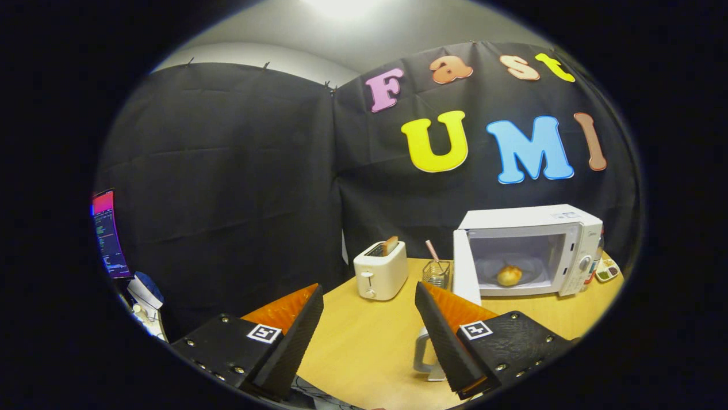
Operator: What distance separates the spot at (438, 319) from the camera?
Robot: 8.4 centimetres
Operator: Quick one: depth of the table @ (364, 338)?
Robot: 34.0 centimetres
Operator: Roughly how far is the spot at (524, 163) from the table @ (364, 338) in the actual scene?
Robot: 86.7 centimetres
Operator: Give me the range from the camera to the spot at (283, 124).
Robot: 82.8 centimetres
